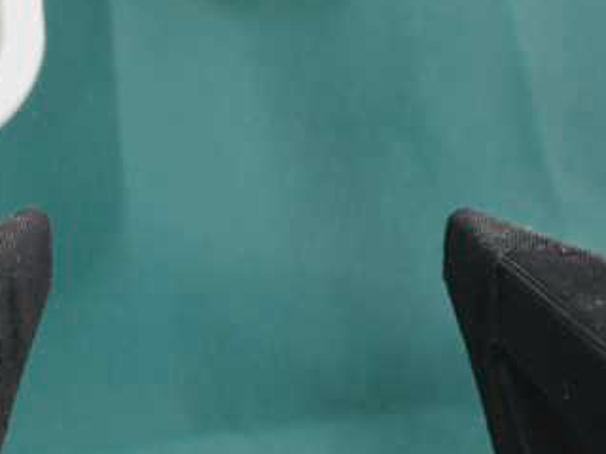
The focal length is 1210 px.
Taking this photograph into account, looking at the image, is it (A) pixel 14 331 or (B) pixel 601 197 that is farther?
(B) pixel 601 197

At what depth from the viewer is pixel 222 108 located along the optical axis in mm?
308

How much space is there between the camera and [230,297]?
0.286 metres

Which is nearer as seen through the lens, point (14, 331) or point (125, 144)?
point (14, 331)

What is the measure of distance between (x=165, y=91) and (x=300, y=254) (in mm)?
58

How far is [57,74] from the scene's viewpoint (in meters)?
0.313

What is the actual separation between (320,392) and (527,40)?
0.108m

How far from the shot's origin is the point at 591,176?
29.8 centimetres

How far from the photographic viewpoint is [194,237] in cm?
29.3

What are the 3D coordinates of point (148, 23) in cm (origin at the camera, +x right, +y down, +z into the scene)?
(-4.1, -5.4, 31.9)

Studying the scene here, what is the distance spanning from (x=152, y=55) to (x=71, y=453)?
0.106m

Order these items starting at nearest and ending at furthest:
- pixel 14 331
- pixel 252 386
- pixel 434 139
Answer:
pixel 14 331 < pixel 252 386 < pixel 434 139

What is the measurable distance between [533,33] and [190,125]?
91 mm

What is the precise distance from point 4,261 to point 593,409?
0.199 feet

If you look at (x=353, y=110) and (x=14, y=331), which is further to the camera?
(x=353, y=110)

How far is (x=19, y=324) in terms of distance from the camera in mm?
137

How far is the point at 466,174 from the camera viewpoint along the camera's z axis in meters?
0.299

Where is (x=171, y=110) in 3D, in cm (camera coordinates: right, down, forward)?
(-3.4, -3.0, 30.8)

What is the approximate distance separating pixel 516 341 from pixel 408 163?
0.178 metres

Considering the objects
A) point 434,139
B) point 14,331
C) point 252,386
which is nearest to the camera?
point 14,331

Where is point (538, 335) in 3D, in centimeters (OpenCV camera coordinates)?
(2.2, 1.0, 11.6)

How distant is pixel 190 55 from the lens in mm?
314

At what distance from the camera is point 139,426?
0.274 m
